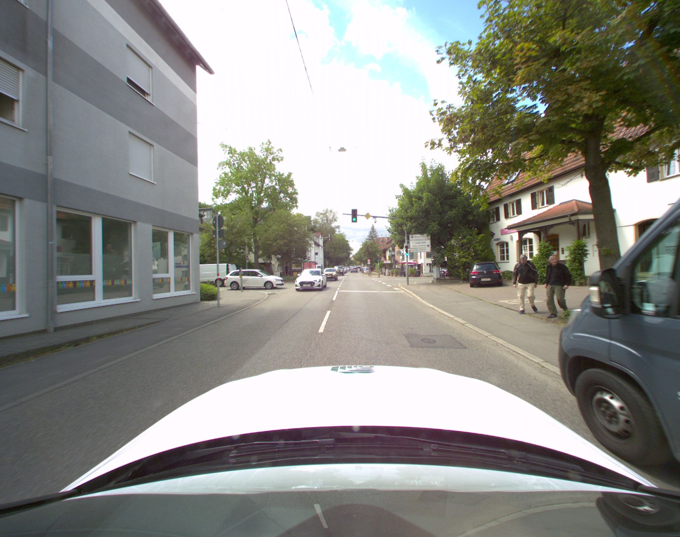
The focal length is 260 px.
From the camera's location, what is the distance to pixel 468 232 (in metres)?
19.3

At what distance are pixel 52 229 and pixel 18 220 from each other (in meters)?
0.54

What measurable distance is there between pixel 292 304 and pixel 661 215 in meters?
10.7

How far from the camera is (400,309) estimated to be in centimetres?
975

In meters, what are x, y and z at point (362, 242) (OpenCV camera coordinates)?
(5.03, -5.63, 57.94)

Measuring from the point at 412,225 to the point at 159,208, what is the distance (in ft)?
52.2

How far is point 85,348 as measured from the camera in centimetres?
551

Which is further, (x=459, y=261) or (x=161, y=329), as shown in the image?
(x=459, y=261)

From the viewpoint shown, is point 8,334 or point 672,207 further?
point 8,334

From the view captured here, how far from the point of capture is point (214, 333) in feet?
22.3

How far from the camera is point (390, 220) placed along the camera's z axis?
21.4 m

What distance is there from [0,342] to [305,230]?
962 inches

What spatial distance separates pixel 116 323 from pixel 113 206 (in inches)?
138

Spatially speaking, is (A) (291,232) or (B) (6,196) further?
(A) (291,232)

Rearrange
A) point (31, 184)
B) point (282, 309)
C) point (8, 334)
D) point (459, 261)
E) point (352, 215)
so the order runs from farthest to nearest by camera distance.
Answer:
point (352, 215) > point (459, 261) > point (282, 309) > point (31, 184) > point (8, 334)

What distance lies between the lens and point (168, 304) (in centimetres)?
1048

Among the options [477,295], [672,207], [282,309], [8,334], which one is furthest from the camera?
[477,295]

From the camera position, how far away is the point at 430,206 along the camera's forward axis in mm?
20187

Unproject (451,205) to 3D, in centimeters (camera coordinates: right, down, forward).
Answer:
(850, -473, 1962)

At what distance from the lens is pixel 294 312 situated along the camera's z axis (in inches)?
370

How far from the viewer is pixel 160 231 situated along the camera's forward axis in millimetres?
10489

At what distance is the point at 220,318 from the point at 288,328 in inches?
125

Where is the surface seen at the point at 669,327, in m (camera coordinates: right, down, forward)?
(2.14, 0.38, 1.65)
